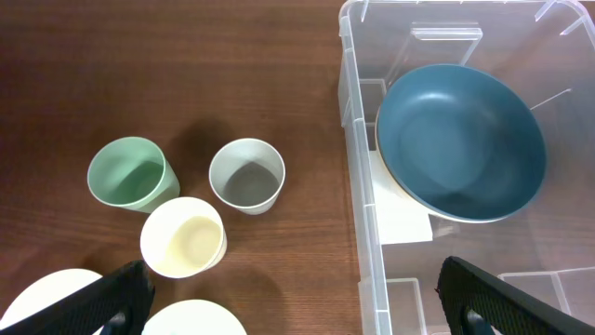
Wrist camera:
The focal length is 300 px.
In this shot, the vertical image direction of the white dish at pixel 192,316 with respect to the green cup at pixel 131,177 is down.
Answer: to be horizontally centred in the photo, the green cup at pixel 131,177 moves right.
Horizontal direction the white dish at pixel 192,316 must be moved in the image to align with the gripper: right.
